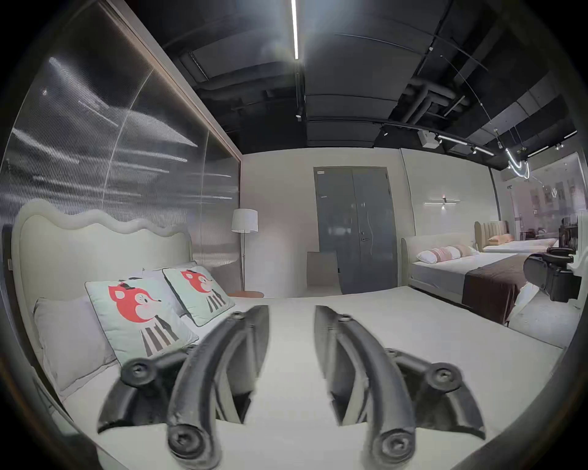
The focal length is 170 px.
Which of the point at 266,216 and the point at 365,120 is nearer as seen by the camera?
the point at 365,120

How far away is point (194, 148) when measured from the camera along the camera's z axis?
1.659m

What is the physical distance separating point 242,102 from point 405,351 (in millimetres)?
4071

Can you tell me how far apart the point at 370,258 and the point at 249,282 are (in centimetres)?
217.8

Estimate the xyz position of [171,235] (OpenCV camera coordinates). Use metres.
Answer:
(-1.044, 0.003, 1.246)

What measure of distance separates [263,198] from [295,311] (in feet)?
7.857

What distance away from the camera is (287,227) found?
117.85 inches

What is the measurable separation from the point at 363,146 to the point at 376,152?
31.0 centimetres

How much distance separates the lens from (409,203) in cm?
286.7

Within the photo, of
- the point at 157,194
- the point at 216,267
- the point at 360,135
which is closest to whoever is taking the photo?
the point at 157,194

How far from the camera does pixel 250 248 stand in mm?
2991

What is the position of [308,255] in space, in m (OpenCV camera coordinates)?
(0.175, 0.263, 2.150)

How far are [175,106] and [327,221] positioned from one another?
277.0 cm

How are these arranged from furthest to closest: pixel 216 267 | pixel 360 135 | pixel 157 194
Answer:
pixel 360 135 → pixel 216 267 → pixel 157 194

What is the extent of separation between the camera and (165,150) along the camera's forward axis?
3.865 ft

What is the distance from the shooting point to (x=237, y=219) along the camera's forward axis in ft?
7.321

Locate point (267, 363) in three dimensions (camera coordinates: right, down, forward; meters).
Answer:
(-0.097, 0.470, 0.521)

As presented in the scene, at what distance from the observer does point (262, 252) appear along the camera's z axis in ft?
9.756

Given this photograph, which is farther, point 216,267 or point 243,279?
point 243,279

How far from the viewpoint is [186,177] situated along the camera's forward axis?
1.556 metres

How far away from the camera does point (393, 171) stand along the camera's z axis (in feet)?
9.629

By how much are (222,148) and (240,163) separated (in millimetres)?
777
